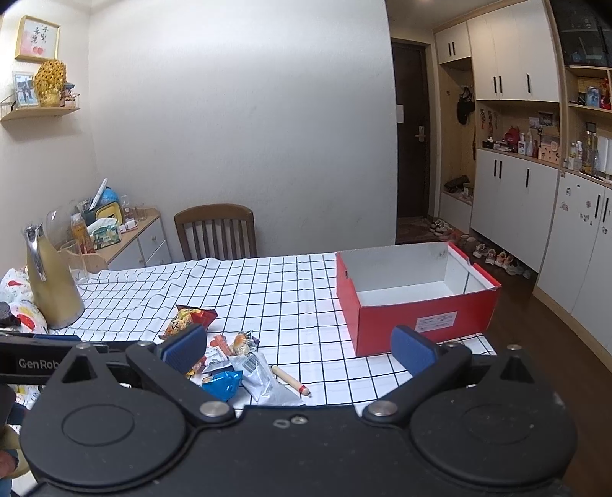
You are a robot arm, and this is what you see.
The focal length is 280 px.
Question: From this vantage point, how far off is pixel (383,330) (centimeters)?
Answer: ~44.0 centimeters

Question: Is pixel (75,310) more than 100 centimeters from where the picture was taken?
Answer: no

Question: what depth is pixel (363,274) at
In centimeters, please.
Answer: ~62.9 centimeters

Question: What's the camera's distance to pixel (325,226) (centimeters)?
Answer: ~152.2 centimeters

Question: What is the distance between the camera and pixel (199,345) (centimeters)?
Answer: ~11.5 centimeters

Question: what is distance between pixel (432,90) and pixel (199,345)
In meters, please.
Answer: ~3.429 meters

